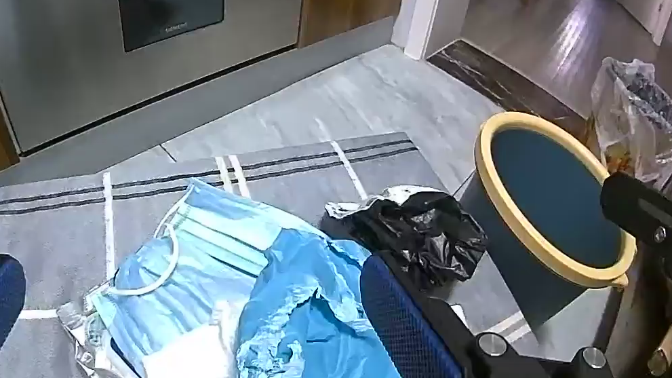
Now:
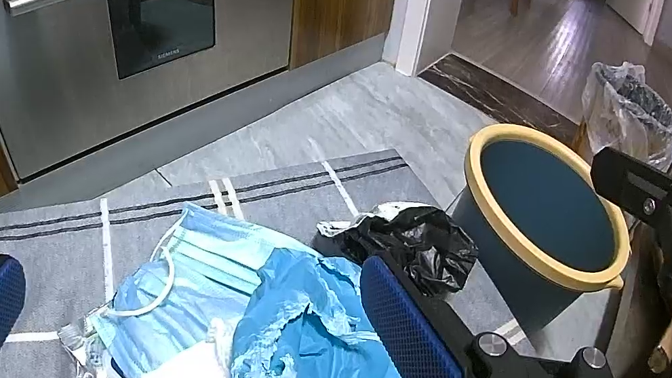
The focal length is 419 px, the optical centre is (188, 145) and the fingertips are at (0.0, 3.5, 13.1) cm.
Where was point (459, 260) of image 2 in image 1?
[468, 248]
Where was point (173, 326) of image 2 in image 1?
[176, 307]
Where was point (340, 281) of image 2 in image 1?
[349, 265]
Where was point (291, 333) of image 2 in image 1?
[299, 319]
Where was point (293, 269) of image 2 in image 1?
[302, 251]
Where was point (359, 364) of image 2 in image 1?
[365, 352]
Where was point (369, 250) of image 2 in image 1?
[380, 234]
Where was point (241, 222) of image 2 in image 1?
[248, 201]
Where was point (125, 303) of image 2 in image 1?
[126, 281]
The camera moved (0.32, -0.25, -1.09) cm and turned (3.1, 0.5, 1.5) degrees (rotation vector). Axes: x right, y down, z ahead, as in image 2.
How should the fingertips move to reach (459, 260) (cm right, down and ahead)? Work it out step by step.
In image 1: (468, 248)
Lens distortion: too large to triangulate
Estimated depth: about 27.4 cm
Right of the camera: about 21.6 cm
Down from the camera: about 9.2 cm
Offset = (right, down, depth) - fingertips = (21.6, 9.2, 27.4) - (0.0, 3.5, 13.1) = (21.6, 5.7, 14.3) cm
Would the fingertips close on that exact spot? no
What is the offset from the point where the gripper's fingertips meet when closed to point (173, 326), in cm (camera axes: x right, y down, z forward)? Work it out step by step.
In image 1: (176, 307)
Lens distortion: small
With the camera's turn undone = (176, 307) rotated by (-3.1, -0.5, -1.5) degrees = (177, 334)
Shift in y = 334 - 326 = 8 px, too small to triangulate
Estimated depth: about 25.4 cm
Right of the camera: about -1.0 cm
Down from the camera: about 11.8 cm
Offset = (right, down, depth) - fingertips = (-1.0, 11.8, 25.4) - (0.0, 3.5, 13.1) = (-1.0, 8.3, 12.3) cm
Would the fingertips close on that exact spot? no
